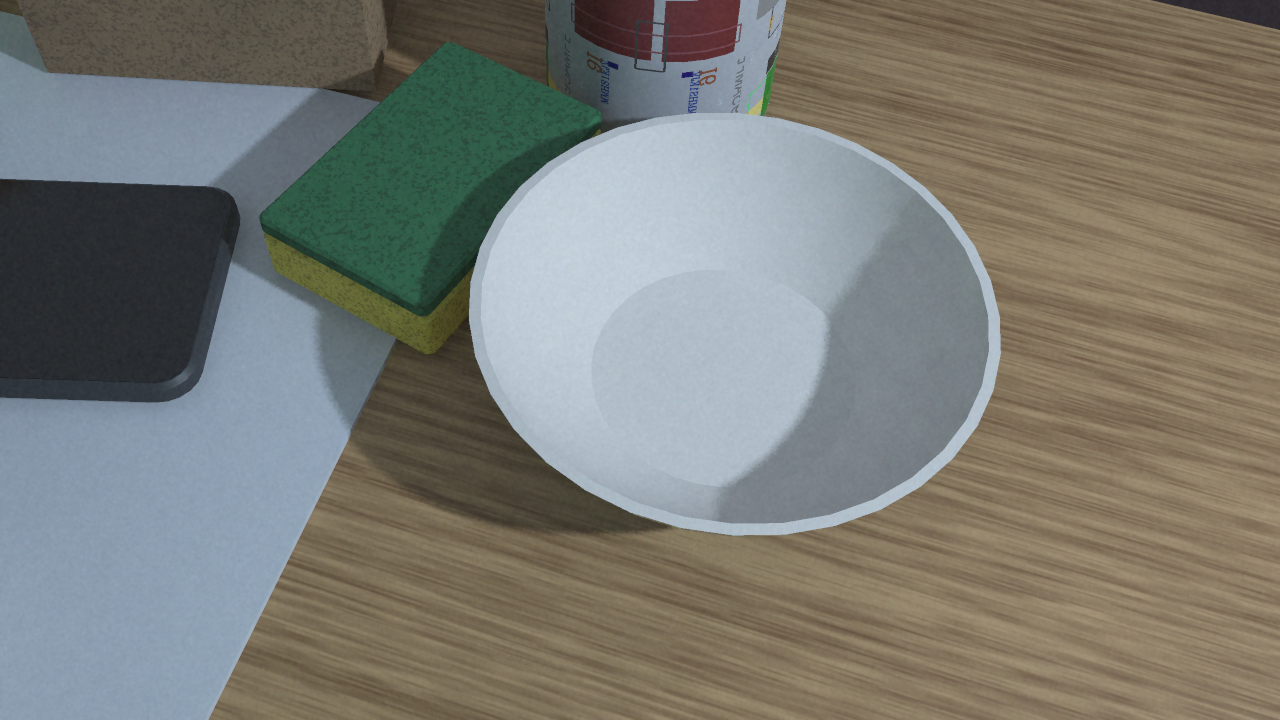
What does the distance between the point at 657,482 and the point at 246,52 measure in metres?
0.20

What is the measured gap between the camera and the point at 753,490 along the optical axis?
13.33 inches

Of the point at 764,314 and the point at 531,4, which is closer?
the point at 764,314

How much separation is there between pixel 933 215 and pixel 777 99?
9.6 cm

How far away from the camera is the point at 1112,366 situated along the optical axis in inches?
14.72

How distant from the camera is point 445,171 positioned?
37.2cm

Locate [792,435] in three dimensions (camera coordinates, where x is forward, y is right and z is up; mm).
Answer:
(351, 41, -20)

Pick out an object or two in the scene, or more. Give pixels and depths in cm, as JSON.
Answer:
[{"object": "bowl", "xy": [734, 324], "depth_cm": 37.2}]

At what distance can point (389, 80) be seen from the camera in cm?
43.0

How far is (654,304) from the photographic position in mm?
375

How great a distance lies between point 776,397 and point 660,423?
0.110 feet

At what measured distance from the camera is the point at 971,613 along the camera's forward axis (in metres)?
0.33

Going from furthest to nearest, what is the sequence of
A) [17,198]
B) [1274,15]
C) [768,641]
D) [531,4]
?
[1274,15] > [531,4] > [17,198] > [768,641]

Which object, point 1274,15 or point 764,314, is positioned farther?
point 1274,15

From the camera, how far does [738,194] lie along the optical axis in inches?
15.01

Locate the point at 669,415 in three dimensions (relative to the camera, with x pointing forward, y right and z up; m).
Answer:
(0.353, 0.008, -0.015)

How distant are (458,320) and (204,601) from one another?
10.1 centimetres

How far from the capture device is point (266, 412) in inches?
13.81
